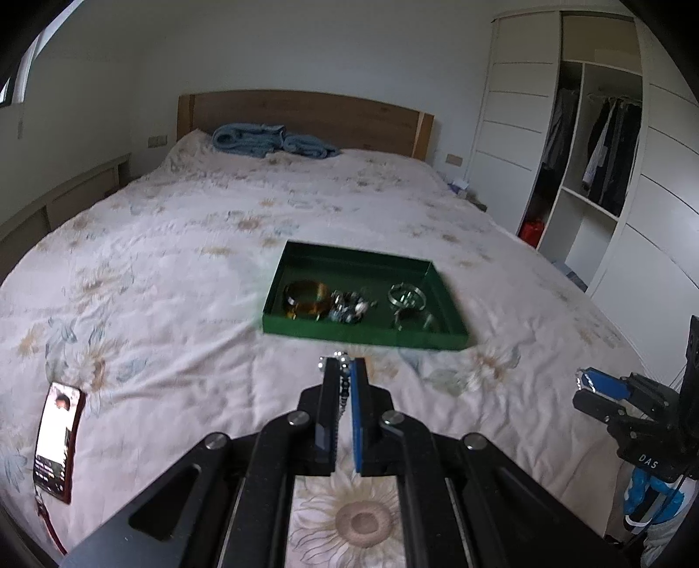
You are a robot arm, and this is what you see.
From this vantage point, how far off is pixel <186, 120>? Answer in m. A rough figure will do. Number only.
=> 1.31
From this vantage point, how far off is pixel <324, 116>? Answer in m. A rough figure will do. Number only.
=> 1.53
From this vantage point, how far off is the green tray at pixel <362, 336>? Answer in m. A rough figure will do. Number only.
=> 0.36
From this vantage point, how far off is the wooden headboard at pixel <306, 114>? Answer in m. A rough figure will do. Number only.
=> 1.50
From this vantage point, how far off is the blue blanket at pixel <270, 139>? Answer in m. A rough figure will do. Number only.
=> 1.30
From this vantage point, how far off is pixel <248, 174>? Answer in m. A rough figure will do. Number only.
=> 1.09
